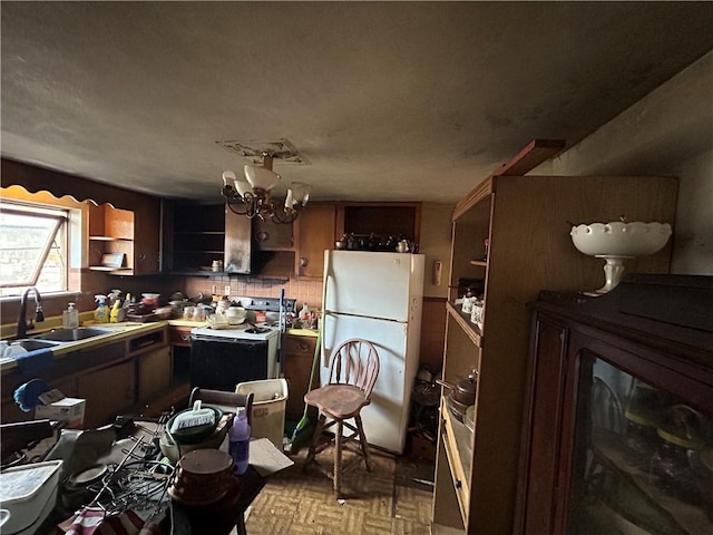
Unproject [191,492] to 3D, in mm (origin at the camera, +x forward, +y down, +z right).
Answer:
(976, 684, -504)

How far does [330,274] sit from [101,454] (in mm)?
1754

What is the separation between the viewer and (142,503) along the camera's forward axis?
0.99m

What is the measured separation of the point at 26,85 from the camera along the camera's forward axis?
1017 mm

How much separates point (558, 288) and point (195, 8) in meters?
1.14

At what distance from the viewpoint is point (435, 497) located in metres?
1.80

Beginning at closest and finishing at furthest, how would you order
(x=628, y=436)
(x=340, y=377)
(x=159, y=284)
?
(x=628, y=436) < (x=340, y=377) < (x=159, y=284)

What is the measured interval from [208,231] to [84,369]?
172cm

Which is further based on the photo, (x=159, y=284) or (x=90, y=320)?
(x=159, y=284)

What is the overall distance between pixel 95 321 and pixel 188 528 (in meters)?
2.71

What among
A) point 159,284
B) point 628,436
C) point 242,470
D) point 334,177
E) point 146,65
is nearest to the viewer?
point 628,436

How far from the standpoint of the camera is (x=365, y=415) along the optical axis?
8.41 feet

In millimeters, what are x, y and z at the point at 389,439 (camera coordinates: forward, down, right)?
(2521, 1355, 259)

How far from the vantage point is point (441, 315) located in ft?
9.98

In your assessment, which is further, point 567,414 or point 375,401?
point 375,401

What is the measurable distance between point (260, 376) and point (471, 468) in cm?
210

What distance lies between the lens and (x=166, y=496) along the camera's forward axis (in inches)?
40.3

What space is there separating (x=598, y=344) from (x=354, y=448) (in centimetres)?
235

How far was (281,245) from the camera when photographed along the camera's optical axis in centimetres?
317

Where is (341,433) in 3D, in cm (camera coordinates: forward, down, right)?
(217, 112, -10)

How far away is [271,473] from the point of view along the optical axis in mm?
1281

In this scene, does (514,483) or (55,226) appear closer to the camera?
(514,483)

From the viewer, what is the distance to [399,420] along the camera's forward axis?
2484 mm
